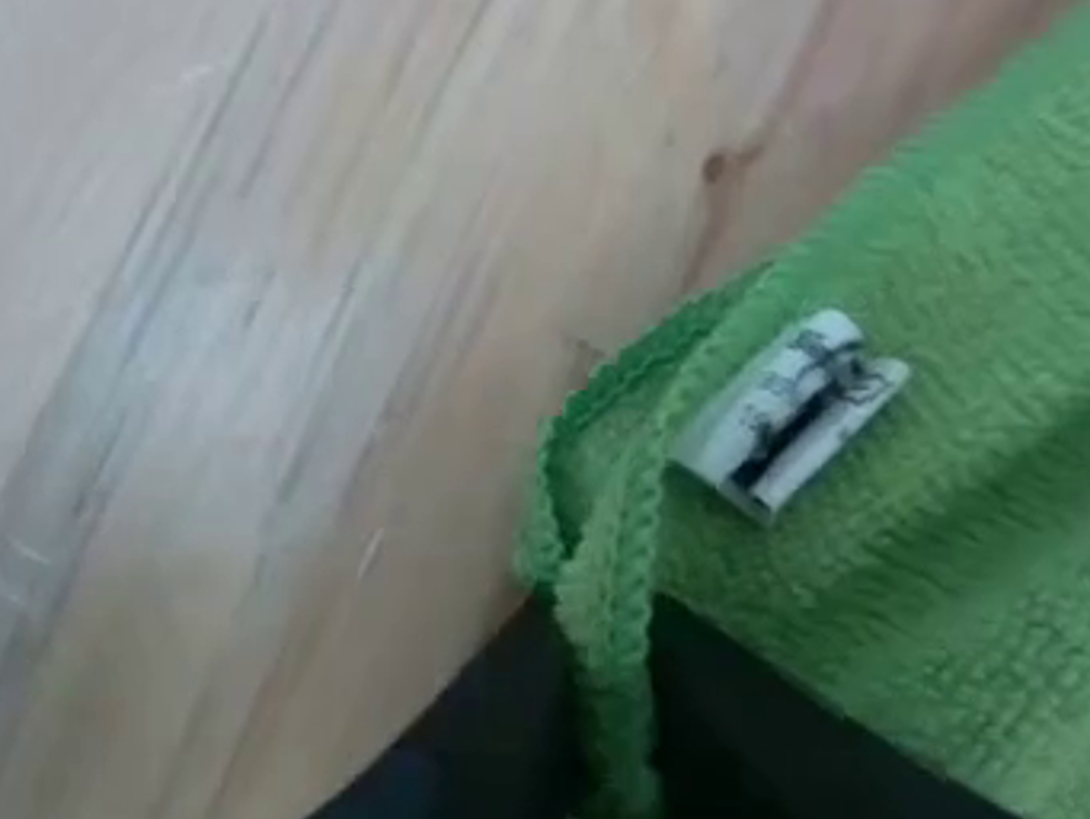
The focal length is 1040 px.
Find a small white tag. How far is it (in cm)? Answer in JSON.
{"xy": [816, 388], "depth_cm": 10.2}
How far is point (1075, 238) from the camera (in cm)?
10.3
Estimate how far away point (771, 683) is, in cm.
8.3
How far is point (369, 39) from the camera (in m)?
0.11
